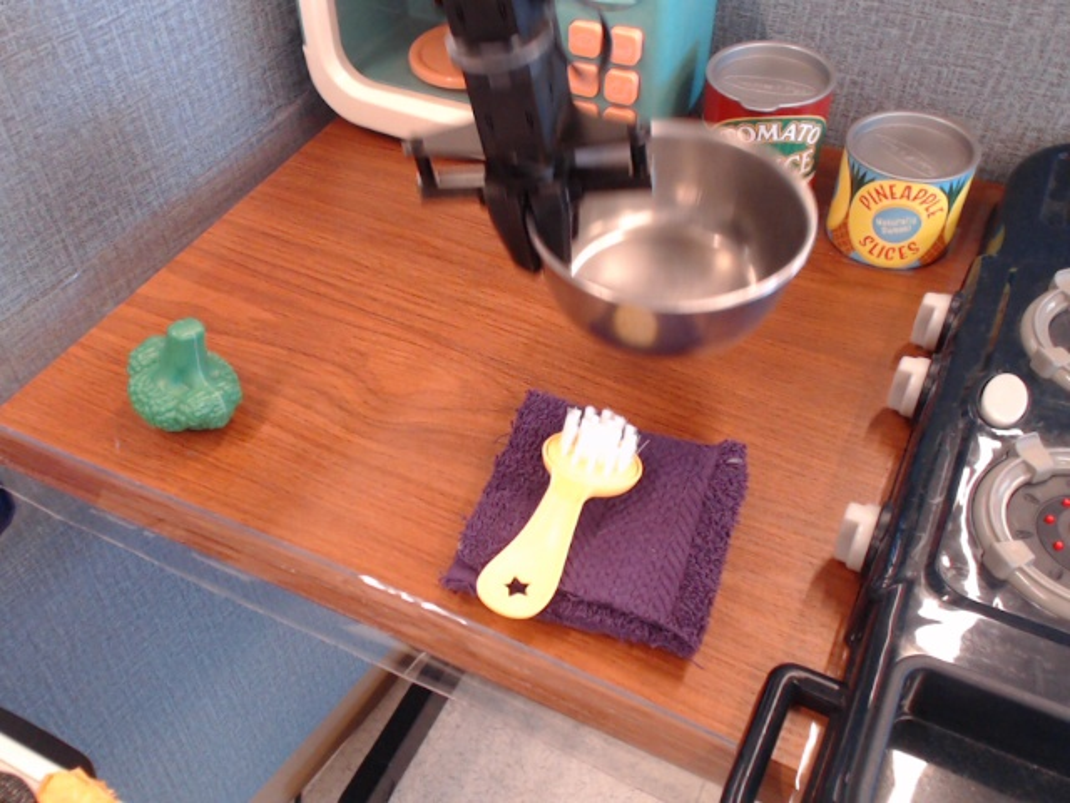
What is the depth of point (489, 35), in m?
0.37
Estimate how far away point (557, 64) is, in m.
0.41
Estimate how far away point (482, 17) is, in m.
0.36
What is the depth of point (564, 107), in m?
0.42
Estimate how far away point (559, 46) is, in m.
0.41
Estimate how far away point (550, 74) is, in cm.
39.6
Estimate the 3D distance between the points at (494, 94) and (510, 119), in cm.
1.2
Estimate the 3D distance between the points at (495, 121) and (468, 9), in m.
0.05
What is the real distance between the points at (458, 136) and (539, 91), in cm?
4.9
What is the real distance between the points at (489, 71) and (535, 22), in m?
0.03
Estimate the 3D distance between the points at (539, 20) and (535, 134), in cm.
4.2
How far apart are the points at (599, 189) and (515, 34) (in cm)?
7.8
